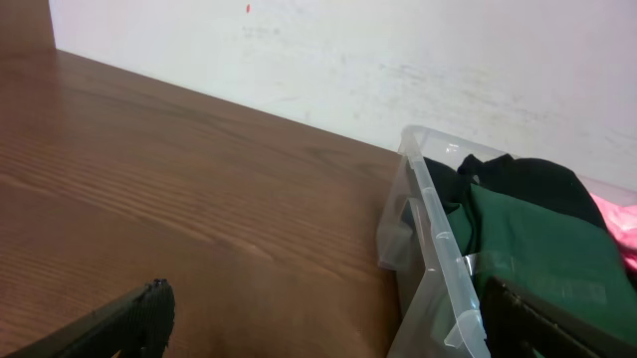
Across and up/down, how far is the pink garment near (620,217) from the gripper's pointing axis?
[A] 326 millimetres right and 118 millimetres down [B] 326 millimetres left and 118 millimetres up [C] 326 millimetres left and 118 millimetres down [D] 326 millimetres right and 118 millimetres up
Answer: [A]
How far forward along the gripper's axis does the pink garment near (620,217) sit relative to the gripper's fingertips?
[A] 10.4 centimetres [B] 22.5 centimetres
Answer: [B]
